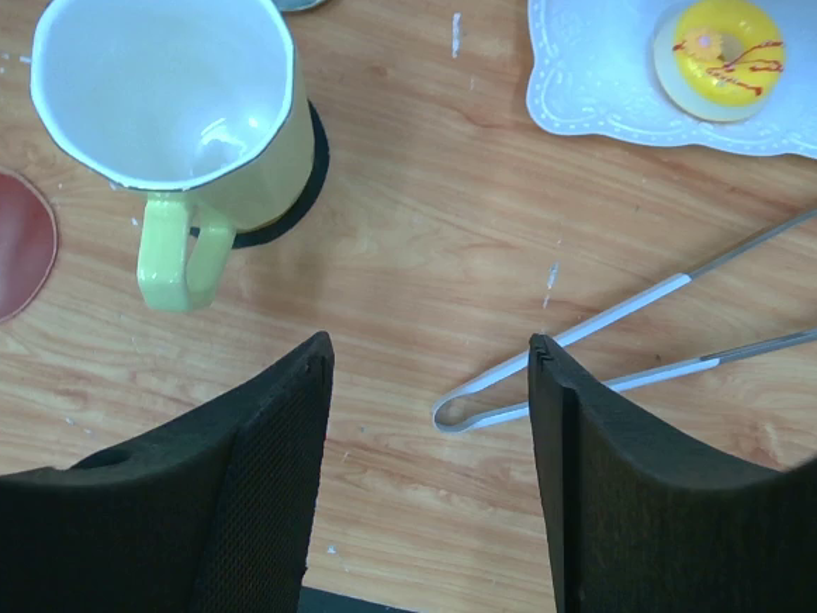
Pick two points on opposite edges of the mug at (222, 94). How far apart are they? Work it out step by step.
True size ≈ 7.5 cm
Opposite edges: (92, 169), (296, 53)
Size in pixels = √((296 − 92)² + (169 − 53)²) = 235 px
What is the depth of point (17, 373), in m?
0.284
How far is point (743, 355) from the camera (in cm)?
30.7
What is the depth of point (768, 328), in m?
0.332
